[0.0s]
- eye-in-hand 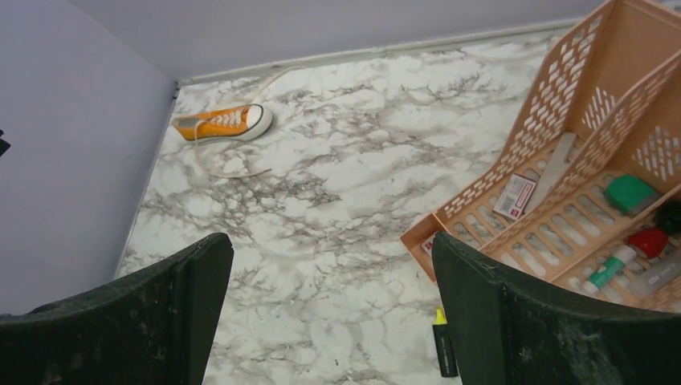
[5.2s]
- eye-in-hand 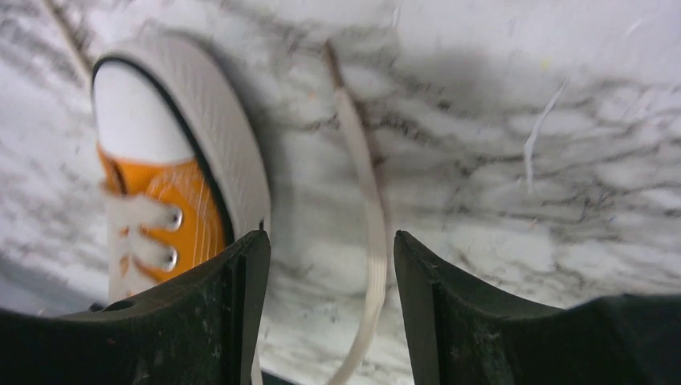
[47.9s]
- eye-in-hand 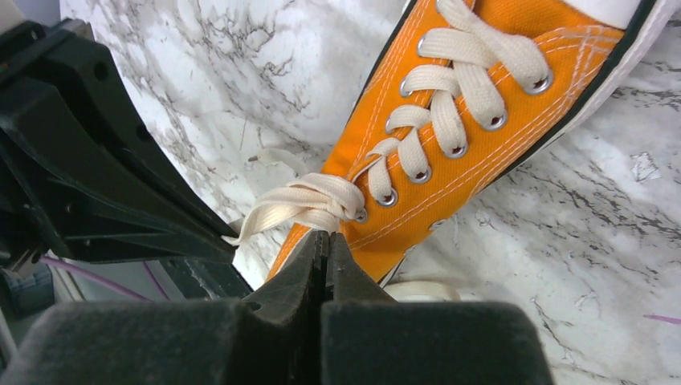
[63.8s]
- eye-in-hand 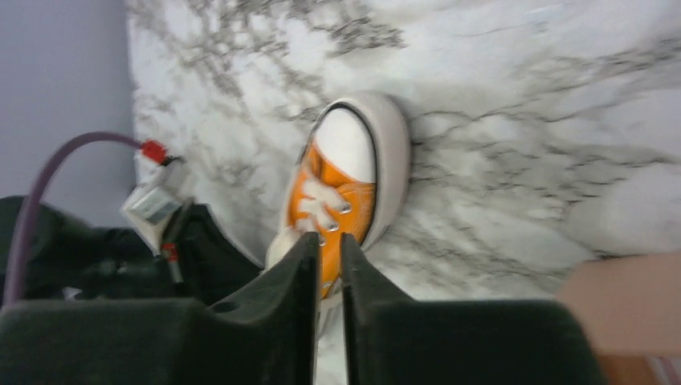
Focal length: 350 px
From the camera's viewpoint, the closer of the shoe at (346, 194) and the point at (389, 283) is the point at (389, 283).
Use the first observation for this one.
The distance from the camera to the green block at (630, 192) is 48.2 centimeters.
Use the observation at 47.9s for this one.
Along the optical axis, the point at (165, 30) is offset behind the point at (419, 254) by 10.9 centimeters.
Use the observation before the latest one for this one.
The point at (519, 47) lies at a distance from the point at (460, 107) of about 2.5 centimeters.
